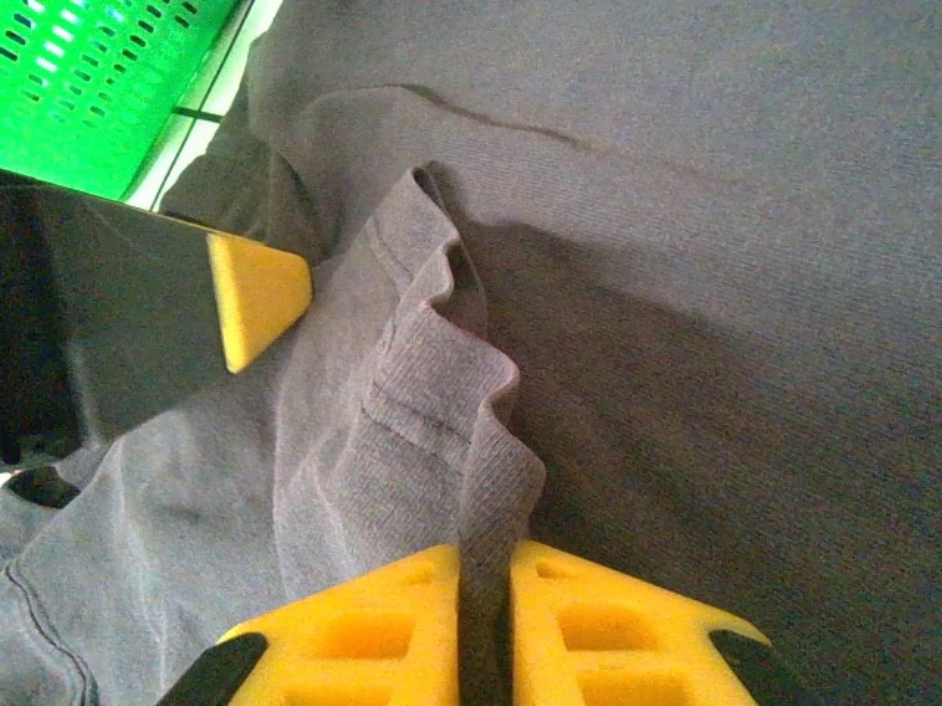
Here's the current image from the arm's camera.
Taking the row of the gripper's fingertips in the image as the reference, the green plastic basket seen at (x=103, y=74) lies above it.
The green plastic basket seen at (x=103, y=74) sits 0.28 metres from the gripper's fingertips.
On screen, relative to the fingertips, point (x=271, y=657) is lower.
